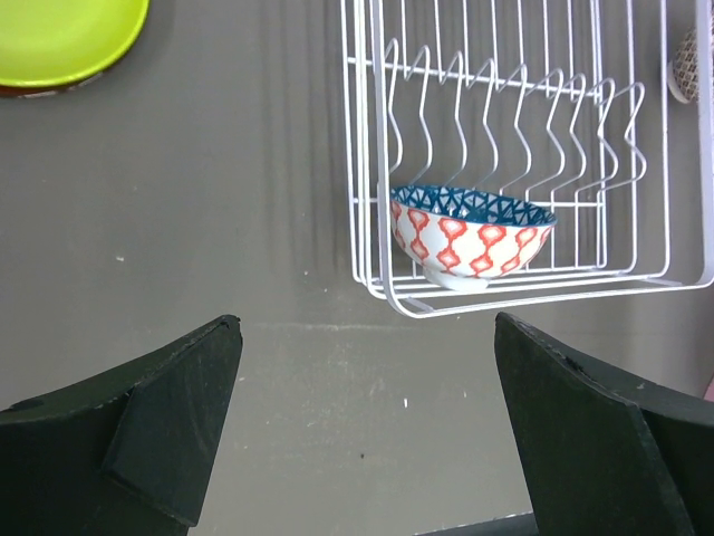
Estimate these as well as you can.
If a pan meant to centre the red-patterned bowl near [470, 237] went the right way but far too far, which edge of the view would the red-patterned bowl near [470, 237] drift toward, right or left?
left
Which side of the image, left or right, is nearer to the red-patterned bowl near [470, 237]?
right
